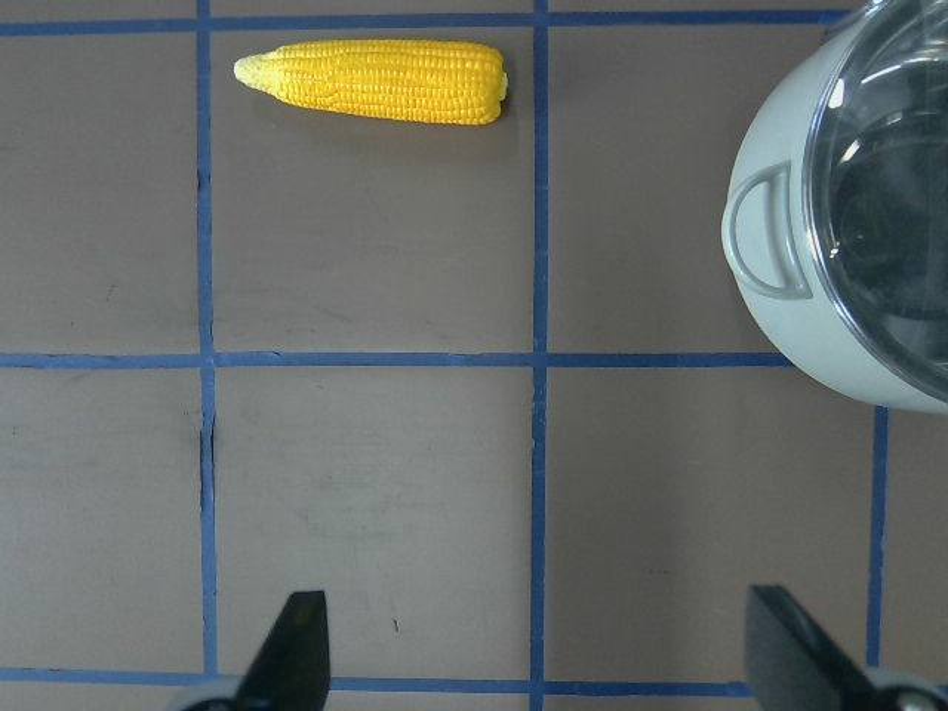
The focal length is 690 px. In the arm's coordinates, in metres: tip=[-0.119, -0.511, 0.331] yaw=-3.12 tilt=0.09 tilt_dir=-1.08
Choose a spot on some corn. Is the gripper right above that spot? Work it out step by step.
Corn: pixel (403, 80)
Spot straight below the gripper: (514, 426)
Offset right in the image: about -0.071 m
Offset up in the image: about 0.228 m
Image right, in the arm's axes = (cos(yaw), sin(yaw)) = (cos(-3.12), sin(-3.12)) = (-1.000, -0.022)
Image up, in the arm's axes = (-sin(yaw), cos(yaw)) = (0.022, -1.000)
Move = offset right * image right + offset up * image up = -0.071 * (-1.000, -0.022) + 0.228 * (0.022, -1.000) = (0.076, -0.226) m
Goal = tip + move = (-0.119, -0.511) + (0.076, -0.226) = (-0.043, -0.737) m
Distance to move = sqrt(0.076^2 + (-0.226)^2) = 0.238 m
Lined up (within 0.02 m)? 0.238 >= 0.02, so no
